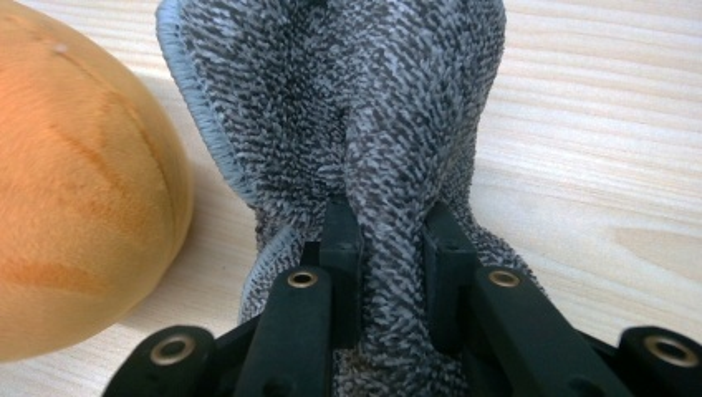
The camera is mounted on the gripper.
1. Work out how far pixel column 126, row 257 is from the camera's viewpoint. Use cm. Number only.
12.2
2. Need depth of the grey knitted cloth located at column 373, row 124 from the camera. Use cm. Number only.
8.0
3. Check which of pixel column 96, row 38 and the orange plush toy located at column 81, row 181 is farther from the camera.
pixel column 96, row 38
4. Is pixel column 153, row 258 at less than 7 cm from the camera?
no
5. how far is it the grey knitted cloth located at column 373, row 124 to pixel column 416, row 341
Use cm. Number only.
4.8
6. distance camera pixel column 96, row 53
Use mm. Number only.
125
